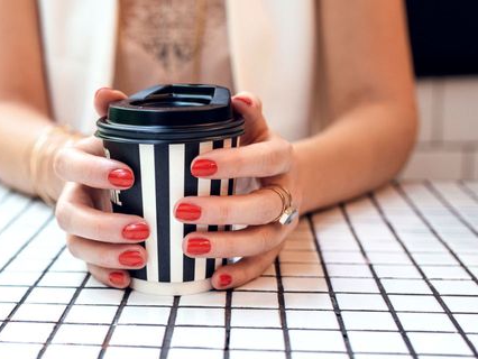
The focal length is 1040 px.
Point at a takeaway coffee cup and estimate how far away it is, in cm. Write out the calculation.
Pixel: (168, 176)
Edge pixels: (168, 293), (171, 84)
Apparent size = sqrt((171 - 168)^2 + (293 - 84)^2) = 209 px
Actual size ≈ 12.5 cm
Depth = focal length * actual size / apparent size = 1040 * 12.5 / 209 = 62.2 cm
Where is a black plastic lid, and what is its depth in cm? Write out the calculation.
Pixel: (172, 116)
Edge pixels: (97, 121), (239, 114)
Apparent size = sqrt((239 - 97)^2 + (121 - 114)^2) = 142 px
Actual size ≈ 8.4 cm
Depth = focal length * actual size / apparent size = 1040 * 8.4 / 142 = 61.5 cm
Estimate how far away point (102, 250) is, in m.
0.659
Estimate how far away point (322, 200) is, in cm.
84.8
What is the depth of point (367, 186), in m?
0.908
